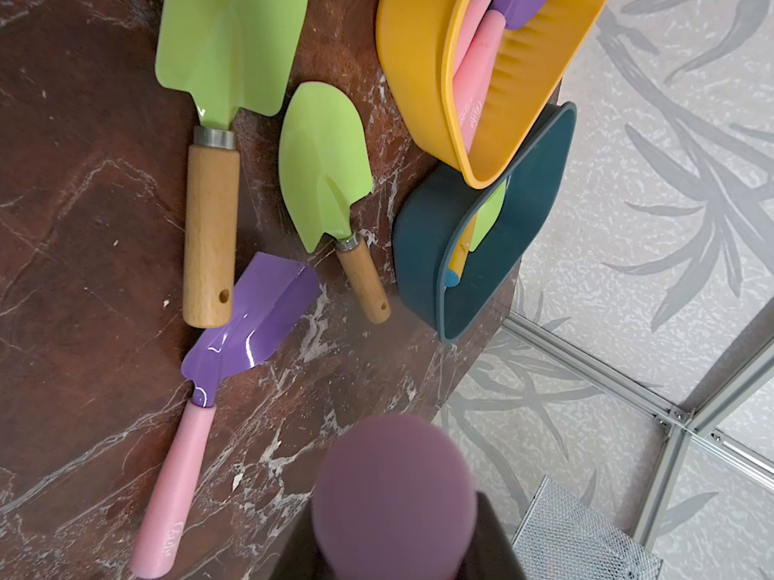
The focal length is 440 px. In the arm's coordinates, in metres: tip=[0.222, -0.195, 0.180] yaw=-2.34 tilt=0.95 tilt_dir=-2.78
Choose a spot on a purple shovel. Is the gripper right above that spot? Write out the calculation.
Purple shovel: pixel (276, 287)
Going straight down, the gripper lands at: (46, 195)
Error right in the picture ≈ 0.069 m
Error up in the picture ≈ -0.099 m
Picture right, in the arm's axes = (cos(yaw), sin(yaw)) = (cos(-2.34), sin(-2.34)) = (-0.696, -0.718)
Picture up, in the arm's axes = (-sin(yaw), cos(yaw)) = (0.718, -0.696)
Move = error right × picture right + error up × picture up = 0.069 × (-0.696, -0.718) + (-0.099) × (0.718, -0.696) = (-0.119, 0.019) m
New position = tip + move = (0.222, -0.195) + (-0.119, 0.019) = (0.103, -0.176) m
Distance to move = √((-0.119)² + 0.019²) = 0.121 m
Lined up (within 0.02 m)? 0.121 ≥ 0.02, so no
